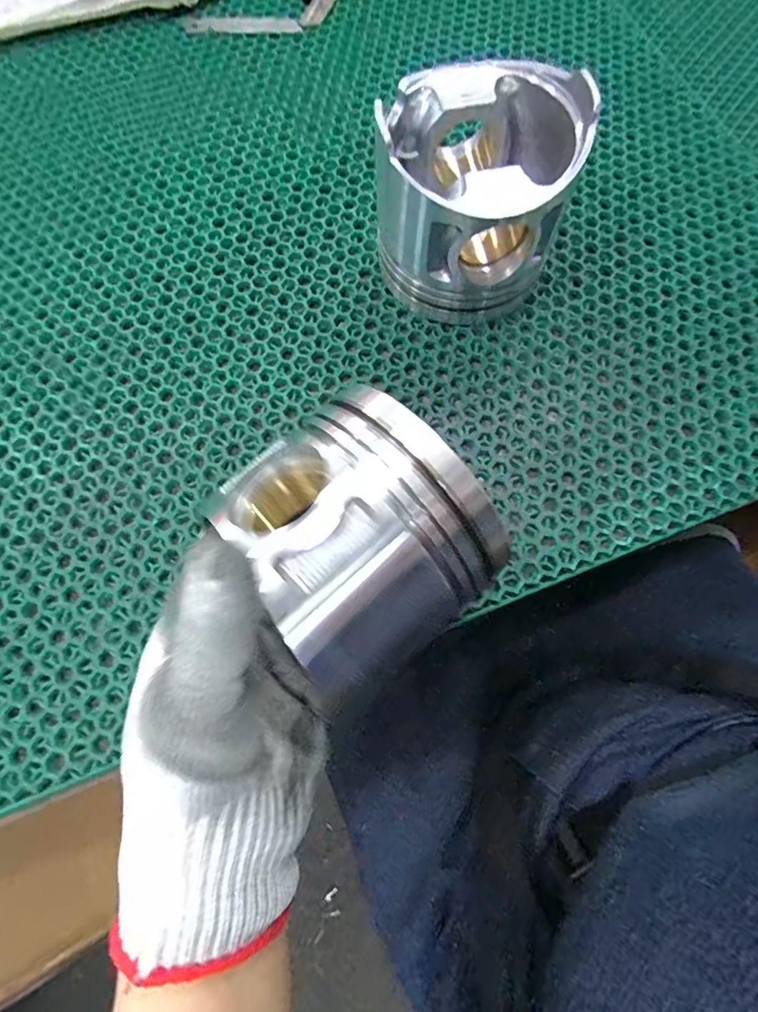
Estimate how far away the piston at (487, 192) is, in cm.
29.4
